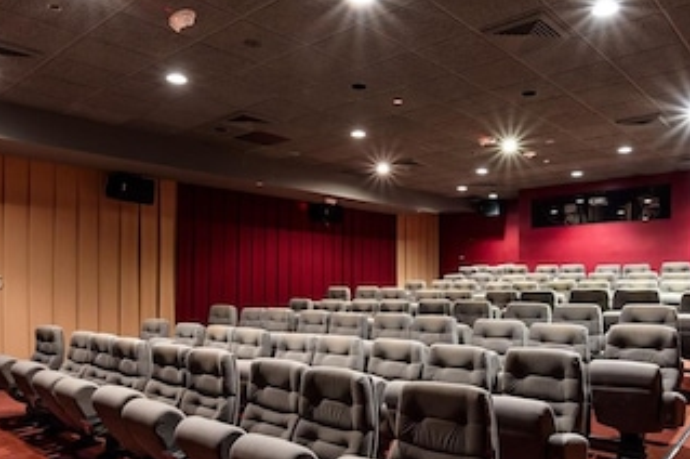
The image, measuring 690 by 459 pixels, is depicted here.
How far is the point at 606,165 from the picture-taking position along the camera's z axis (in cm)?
1148

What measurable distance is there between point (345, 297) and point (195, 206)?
3.42 m

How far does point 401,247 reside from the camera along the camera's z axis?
53.7ft

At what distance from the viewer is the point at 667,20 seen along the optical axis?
493 cm

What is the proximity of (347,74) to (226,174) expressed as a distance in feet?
14.5

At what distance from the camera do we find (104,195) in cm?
1008

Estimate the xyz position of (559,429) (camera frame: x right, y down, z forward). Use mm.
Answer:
(1229, 1144, 3040)

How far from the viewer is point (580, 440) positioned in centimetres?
268

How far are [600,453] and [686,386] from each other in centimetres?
221

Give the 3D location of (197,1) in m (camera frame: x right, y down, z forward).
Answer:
(-1.12, -1.79, 4.96)

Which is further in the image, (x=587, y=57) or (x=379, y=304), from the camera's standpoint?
(x=379, y=304)

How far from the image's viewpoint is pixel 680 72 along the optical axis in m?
6.15

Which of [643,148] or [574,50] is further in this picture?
[643,148]

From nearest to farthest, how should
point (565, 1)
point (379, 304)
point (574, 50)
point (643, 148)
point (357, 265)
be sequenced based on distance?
point (565, 1) → point (574, 50) → point (379, 304) → point (643, 148) → point (357, 265)

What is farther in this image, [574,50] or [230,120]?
[230,120]

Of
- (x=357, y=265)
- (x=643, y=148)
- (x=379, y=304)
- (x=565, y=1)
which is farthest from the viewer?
(x=357, y=265)

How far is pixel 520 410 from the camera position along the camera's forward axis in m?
2.72

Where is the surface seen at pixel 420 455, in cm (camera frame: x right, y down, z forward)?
(35, 103, 248)

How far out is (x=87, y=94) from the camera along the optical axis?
24.8 feet

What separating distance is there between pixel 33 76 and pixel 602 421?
6.79 m

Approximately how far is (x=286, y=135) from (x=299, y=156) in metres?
1.66

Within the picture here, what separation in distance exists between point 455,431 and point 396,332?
123 inches

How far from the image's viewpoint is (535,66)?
6060mm
